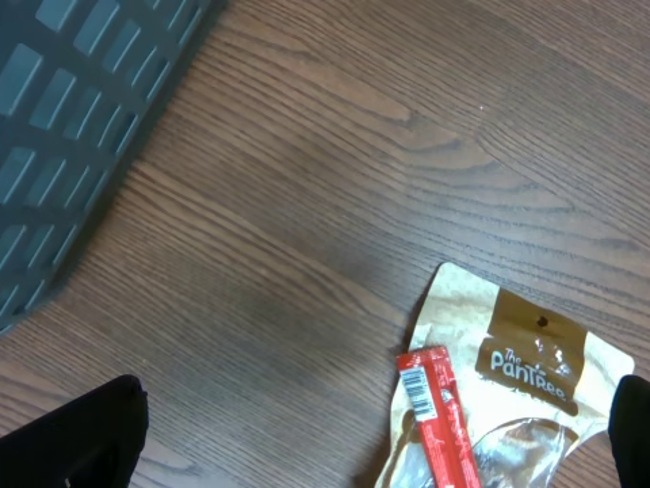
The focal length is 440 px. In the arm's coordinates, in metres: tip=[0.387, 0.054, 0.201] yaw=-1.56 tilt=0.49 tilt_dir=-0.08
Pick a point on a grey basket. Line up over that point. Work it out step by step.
Grey basket: pixel (61, 69)
Going straight down, the gripper lands at: (354, 303)
Offset right in the picture: about -0.120 m
Offset up in the picture: about 0.104 m
Picture right, in the arm's axes = (cos(yaw), sin(yaw)) = (cos(-1.56), sin(-1.56)) = (0.011, -1.000)
Picture up, in the arm's axes = (-sin(yaw), cos(yaw)) = (1.000, 0.011)
Move = offset right * picture right + offset up * picture up = -0.120 * (0.011, -1.000) + 0.104 * (1.000, 0.011) = (0.103, 0.121) m
New position = tip + move = (0.387, 0.054) + (0.103, 0.121) = (0.490, 0.175) m
Distance to move = sqrt(0.103^2 + 0.121^2) = 0.159 m
Lined up before the move (within 0.02 m)? 0.159 >= 0.02, so no
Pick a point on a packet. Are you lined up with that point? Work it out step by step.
Packet: pixel (539, 372)
Going straight down, the gripper lands at: (354, 303)
Offset right in the picture: about 0.121 m
Offset up in the picture: about -0.041 m
Picture right, in the arm's axes = (cos(yaw), sin(yaw)) = (cos(-1.56), sin(-1.56)) = (0.011, -1.000)
Picture up, in the arm's axes = (-sin(yaw), cos(yaw)) = (1.000, 0.011)
Move = offset right * picture right + offset up * picture up = 0.121 * (0.011, -1.000) + (-0.041) * (1.000, 0.011) = (-0.040, -0.121) m
New position = tip + move = (0.387, 0.054) + (-0.040, -0.121) = (0.347, -0.067) m
Distance to move = sqrt((-0.040)^2 + (-0.121)^2) = 0.127 m
Lined up (within 0.02 m)? 0.127 >= 0.02, so no
